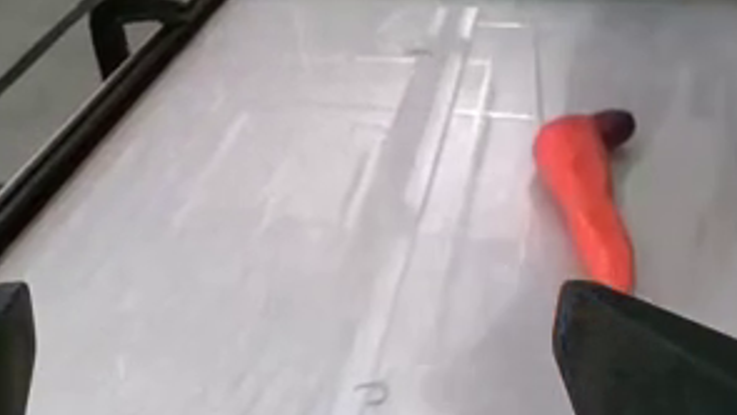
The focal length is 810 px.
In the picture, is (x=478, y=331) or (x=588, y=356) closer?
(x=588, y=356)

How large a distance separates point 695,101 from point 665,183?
94 millimetres

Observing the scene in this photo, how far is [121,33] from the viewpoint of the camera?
69.1cm

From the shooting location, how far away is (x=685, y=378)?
0.09 metres

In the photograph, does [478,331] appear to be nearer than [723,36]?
Yes

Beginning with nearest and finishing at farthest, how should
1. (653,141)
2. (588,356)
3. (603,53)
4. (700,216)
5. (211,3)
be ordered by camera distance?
(588,356) < (700,216) < (653,141) < (603,53) < (211,3)

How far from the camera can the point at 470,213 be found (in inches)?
19.70

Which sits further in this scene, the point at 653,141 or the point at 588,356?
the point at 653,141

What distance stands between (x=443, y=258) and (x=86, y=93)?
1911 mm

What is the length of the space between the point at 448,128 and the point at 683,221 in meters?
0.16

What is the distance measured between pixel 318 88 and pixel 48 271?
251 mm

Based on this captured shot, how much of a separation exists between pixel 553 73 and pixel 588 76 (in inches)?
0.92

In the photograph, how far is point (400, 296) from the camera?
45.0 centimetres

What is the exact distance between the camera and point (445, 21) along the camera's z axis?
0.69m

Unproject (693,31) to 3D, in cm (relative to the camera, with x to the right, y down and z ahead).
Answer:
(23.4, -13.1, 64.2)

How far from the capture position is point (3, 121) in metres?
2.08

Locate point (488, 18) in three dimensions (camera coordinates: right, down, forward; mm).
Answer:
(94, -155, 686)

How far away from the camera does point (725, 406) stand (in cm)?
8.3

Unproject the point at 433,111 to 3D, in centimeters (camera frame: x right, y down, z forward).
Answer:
(4.3, -6.8, 58.7)

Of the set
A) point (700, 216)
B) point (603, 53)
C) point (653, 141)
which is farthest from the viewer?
point (603, 53)

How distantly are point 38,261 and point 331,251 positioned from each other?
0.18 metres

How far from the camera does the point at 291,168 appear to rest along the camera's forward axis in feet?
1.79

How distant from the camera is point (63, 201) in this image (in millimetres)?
533
